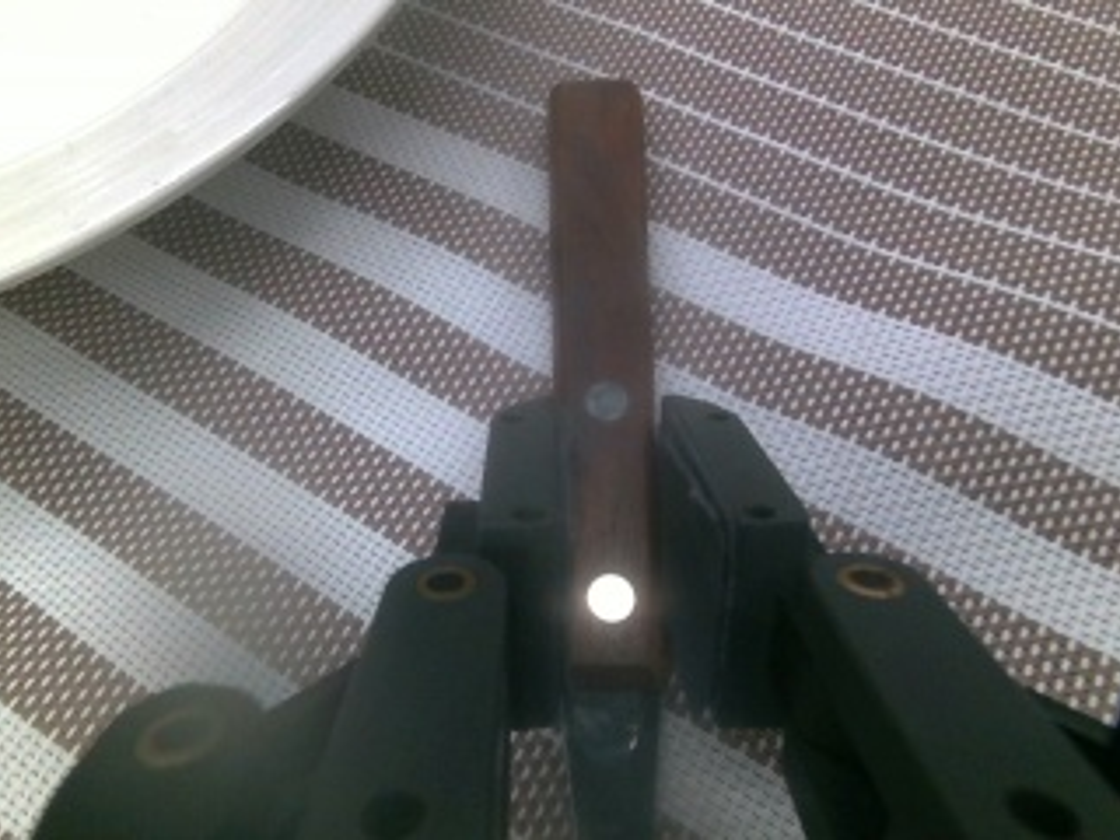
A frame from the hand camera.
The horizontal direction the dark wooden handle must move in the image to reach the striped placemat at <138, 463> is left.
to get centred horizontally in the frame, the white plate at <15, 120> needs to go right.
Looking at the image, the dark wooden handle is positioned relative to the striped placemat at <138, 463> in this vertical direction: up.
